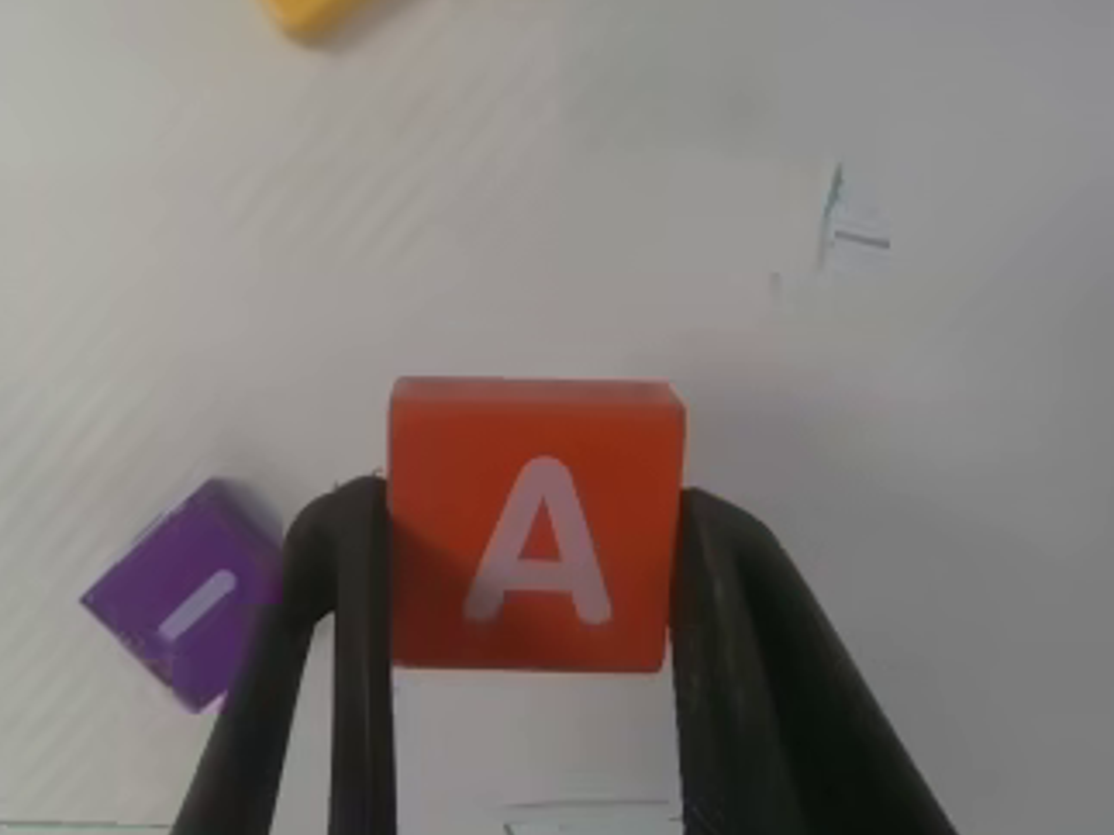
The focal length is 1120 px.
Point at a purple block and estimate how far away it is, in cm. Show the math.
Position in the image: (177, 598)
Edges: (137, 659), (264, 532)
Apparent span = sqrt((264 - 137)^2 + (659 - 532)^2) = 180 px
Actual span: about 3.2 cm
Depth = focal length * actual span / apparent span = 1120 * 3.2 / 180 = 19.9 cm
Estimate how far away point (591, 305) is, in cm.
19.7
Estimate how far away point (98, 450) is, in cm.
20.6
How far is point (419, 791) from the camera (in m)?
0.22
